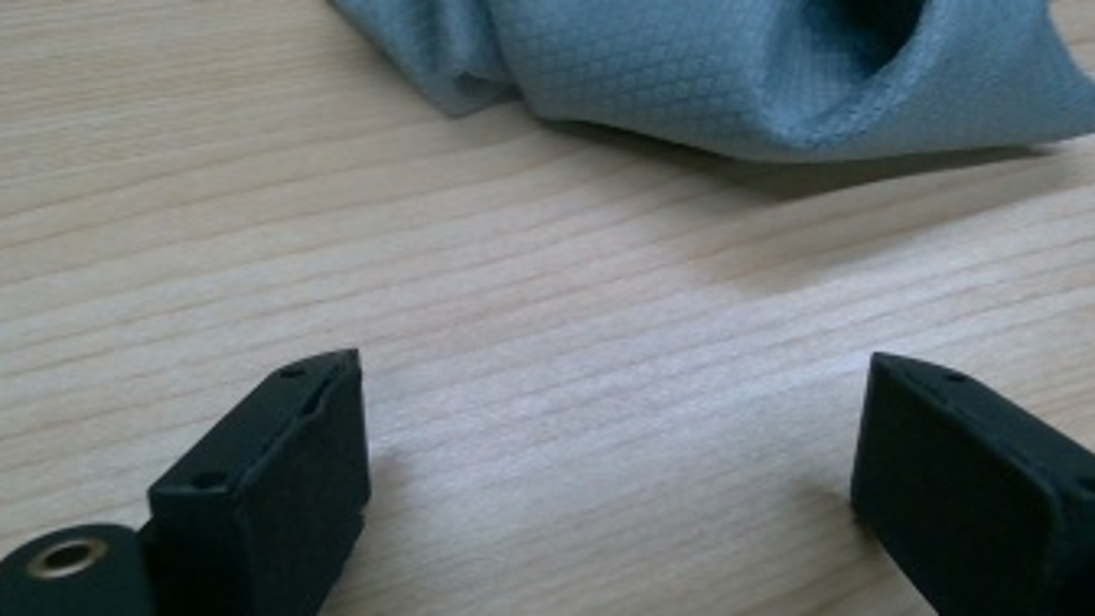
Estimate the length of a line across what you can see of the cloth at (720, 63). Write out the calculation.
Real size ≈ 12.4 cm
Edge pixels: (389, 63), (1073, 63)
Size in pixels = 1073 − 389 = 684 px
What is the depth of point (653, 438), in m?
0.109
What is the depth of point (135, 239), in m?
0.126
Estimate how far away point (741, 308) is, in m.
0.121
